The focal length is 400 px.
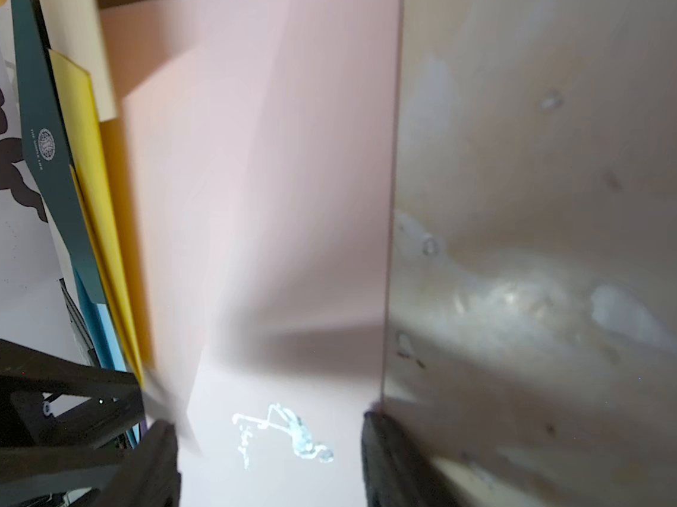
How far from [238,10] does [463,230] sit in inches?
2.44

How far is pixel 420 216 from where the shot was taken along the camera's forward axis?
75mm

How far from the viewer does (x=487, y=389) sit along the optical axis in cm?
7.8

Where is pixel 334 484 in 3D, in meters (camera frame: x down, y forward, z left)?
(0.063, 0.126, 0.003)

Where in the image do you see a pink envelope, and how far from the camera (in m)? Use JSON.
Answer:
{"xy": [259, 178], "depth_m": 0.095}

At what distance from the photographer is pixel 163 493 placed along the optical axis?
90 millimetres

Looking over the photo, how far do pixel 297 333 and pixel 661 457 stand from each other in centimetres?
7.3

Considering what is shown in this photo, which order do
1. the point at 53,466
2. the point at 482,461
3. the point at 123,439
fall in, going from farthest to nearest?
the point at 123,439 > the point at 53,466 > the point at 482,461

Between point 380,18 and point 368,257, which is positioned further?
point 368,257

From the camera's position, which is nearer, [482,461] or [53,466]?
[482,461]

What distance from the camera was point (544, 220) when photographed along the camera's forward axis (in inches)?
2.40

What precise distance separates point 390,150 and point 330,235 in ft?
0.082

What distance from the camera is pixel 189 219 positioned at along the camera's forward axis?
0.125m

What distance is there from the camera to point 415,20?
6.1cm

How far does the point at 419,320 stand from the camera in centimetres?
8.3

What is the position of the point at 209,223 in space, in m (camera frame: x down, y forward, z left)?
(-0.009, 0.116, 0.039)

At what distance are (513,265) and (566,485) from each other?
0.034 metres

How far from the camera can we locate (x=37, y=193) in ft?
1.829
